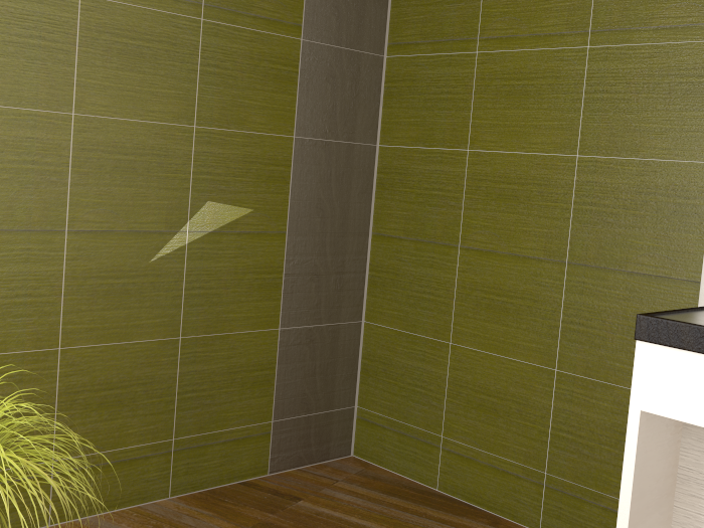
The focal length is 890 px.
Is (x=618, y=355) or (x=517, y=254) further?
(x=517, y=254)

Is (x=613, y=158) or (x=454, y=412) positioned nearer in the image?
(x=613, y=158)

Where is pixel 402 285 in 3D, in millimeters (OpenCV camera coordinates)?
(230, 95, 4105)

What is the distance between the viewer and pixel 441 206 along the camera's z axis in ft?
12.9

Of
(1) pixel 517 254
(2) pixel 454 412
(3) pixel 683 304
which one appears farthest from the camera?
(2) pixel 454 412

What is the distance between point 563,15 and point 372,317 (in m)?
1.61

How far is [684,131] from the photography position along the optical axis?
10.4 feet

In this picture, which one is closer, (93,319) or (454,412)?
(93,319)

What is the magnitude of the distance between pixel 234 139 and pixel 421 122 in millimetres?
901

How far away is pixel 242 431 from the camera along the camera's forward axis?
12.6 feet

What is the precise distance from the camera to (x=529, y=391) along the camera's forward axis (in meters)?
3.65

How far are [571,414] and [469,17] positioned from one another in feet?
5.56

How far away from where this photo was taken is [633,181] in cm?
331

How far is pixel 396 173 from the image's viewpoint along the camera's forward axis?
13.5 feet

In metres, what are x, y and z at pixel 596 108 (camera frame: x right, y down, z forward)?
(0.92, -0.59, 3.41)

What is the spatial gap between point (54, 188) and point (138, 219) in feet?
1.19

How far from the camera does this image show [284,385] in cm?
397

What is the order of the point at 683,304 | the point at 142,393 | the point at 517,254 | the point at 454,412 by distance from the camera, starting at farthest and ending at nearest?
1. the point at 454,412
2. the point at 517,254
3. the point at 142,393
4. the point at 683,304

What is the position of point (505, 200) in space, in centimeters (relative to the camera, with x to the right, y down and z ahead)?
(63, -26, 370)

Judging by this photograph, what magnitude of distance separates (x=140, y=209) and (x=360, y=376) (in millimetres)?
1493

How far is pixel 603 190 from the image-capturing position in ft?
11.1

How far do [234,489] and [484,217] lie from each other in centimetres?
155

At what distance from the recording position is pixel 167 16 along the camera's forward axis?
3.28 meters
